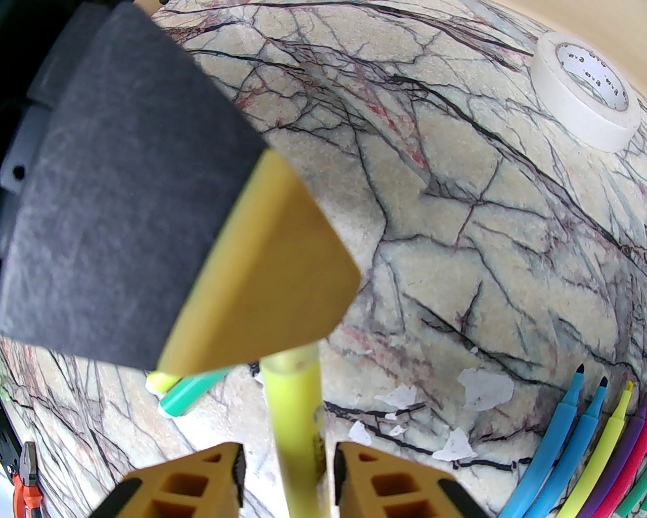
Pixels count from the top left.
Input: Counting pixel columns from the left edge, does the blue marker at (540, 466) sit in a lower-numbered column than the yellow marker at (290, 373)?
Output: no
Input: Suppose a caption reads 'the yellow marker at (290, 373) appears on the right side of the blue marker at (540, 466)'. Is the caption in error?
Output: yes
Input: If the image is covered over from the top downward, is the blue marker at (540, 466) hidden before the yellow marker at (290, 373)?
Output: no
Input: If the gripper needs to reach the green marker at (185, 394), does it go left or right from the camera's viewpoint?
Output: left
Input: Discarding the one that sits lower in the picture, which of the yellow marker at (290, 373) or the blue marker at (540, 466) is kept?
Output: the yellow marker
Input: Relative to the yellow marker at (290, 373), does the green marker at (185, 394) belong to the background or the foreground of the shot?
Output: the background
